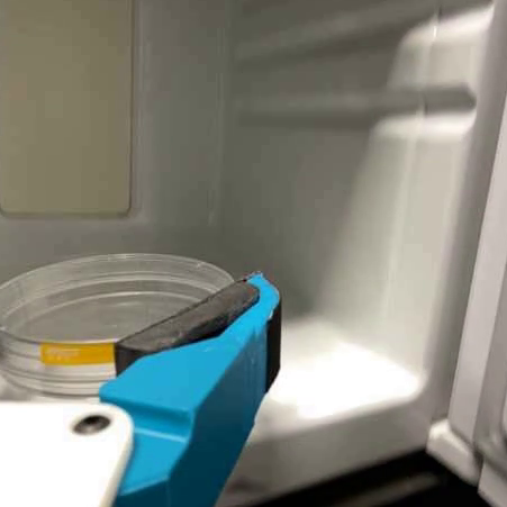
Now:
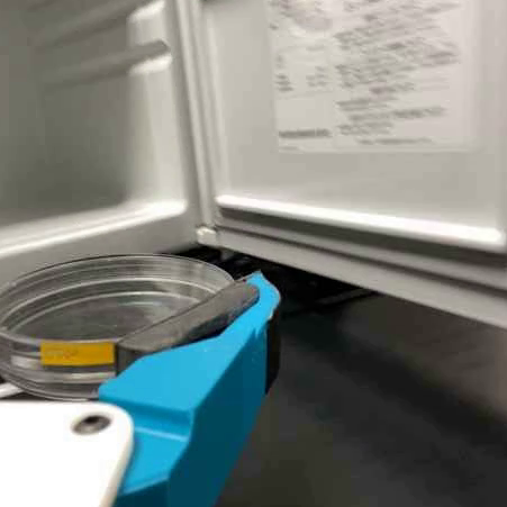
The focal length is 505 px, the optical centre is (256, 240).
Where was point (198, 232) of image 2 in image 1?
[433, 430]
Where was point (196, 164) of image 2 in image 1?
[465, 320]
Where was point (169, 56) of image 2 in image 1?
[469, 118]
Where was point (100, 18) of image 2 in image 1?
[347, 33]
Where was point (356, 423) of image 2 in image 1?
out of view
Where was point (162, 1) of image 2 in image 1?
[487, 15]
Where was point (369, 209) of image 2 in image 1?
out of view
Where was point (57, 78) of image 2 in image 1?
[258, 109]
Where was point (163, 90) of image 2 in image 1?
[440, 177]
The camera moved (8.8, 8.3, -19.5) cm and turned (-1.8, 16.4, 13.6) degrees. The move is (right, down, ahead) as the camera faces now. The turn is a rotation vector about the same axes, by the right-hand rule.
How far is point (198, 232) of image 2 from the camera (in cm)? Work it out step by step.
Same point in image 1: (433, 430)
Lens distortion: small
Corrected for the turn = (433, 430) rotated by (1.8, -16.4, -13.6) degrees = (316, 374)
Parallax in y = 374 - 232 = 142 px
Pixels from centre = 374 - 240 = 134 px
Depth = (focal length · move down - pixels from centre · move ahead) / parallax = (505 · 8.3 - 134 · (-19.5)) / 142 = (4191.5 - (-2613)) / 142 = 6804.5 / 142 = 47.9 cm
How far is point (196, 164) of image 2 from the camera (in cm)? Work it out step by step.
Same point in image 1: (465, 320)
Lens distortion: small
Corrected for the turn = (465, 320) rotated by (1.8, -16.4, -13.6) degrees = (320, 268)
Parallax in x = 320 - 196 = 124 px
Pixels from centre = 320 - 256 = 64 px
Depth = (focal length · move right - pixels from centre · move ahead) / parallax = (505 · 8.8 - 64 · (-19.5)) / 124 = (4444 - (-1248)) / 124 = 5692 / 124 = 45.9 cm
